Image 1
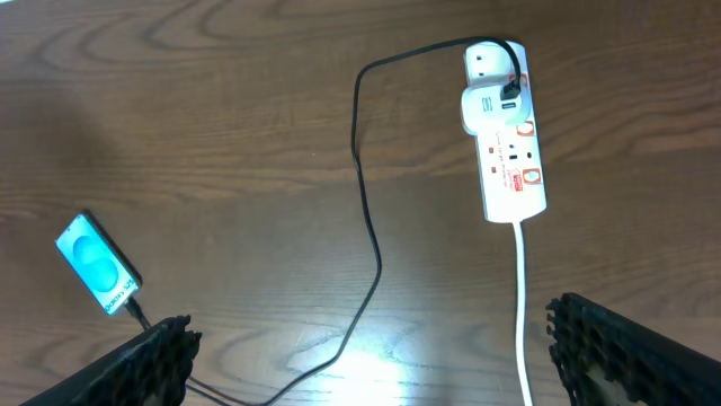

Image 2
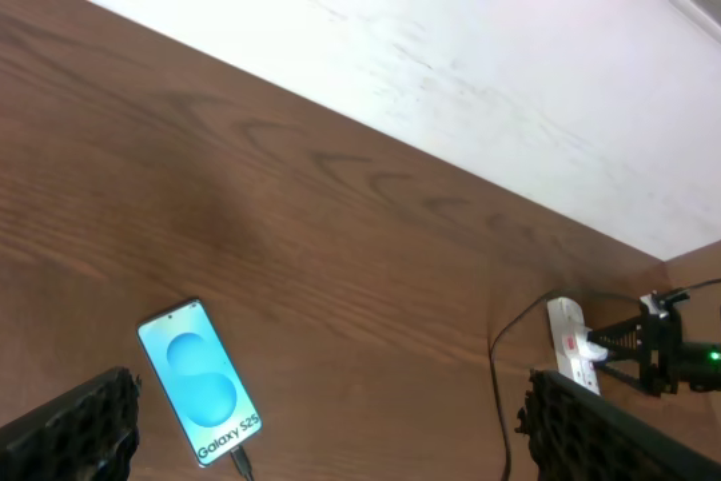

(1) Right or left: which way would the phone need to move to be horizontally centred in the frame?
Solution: right
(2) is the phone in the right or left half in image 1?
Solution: left
